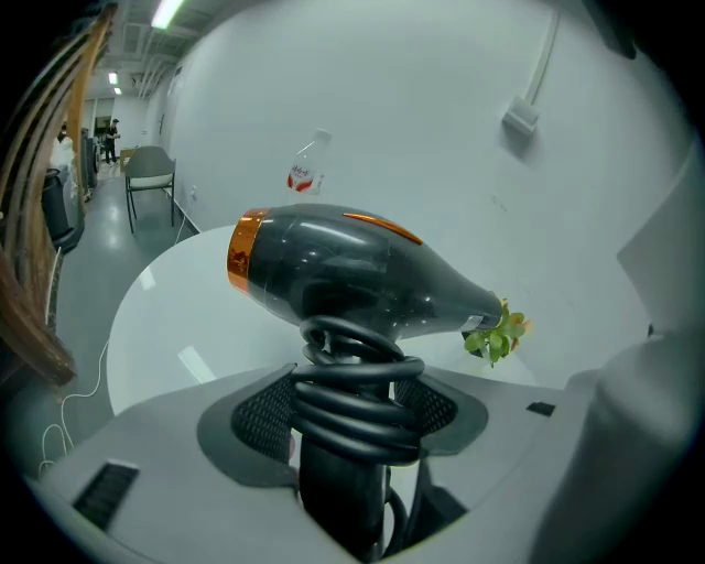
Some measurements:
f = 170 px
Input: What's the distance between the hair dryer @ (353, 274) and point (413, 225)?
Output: 0.458 m
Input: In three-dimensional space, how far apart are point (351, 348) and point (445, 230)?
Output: 0.482 m
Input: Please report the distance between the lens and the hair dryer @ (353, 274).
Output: 0.092 m
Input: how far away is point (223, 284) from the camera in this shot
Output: 0.192 m
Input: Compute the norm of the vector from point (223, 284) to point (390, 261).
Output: 0.220 m
